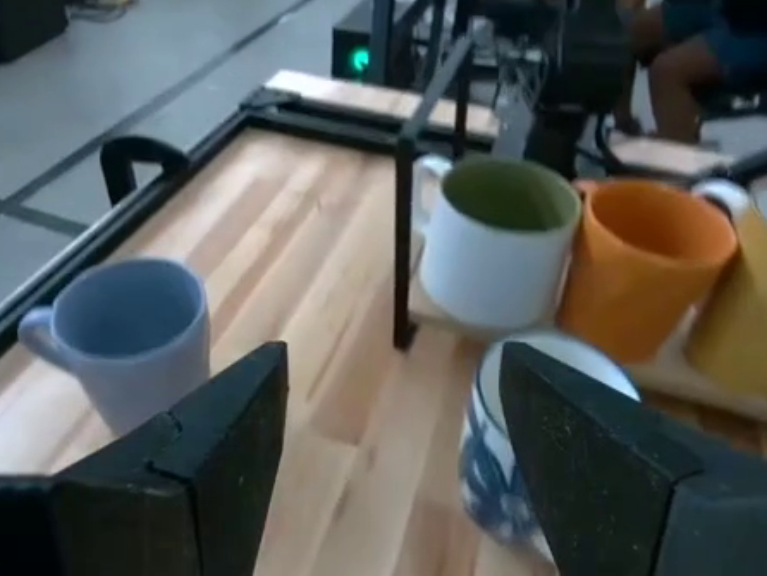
If the gripper moved sideways into the blue-grey coffee mug near 119,332, which side of the gripper, right or left, would trail behind the contact, as the camera sees it? Answer in JSON. -> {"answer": "right"}
Once the picture is given a quarter turn to the left, is the orange mug near 659,238 positioned higher or lower than the blue-grey coffee mug near 119,332? Answer in JSON. -> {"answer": "higher"}
Placing a thin print of this photo face up on a lightbox and looking down, which side would the orange mug near 659,238 appear on: left or right? Answer in JSON. -> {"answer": "right"}
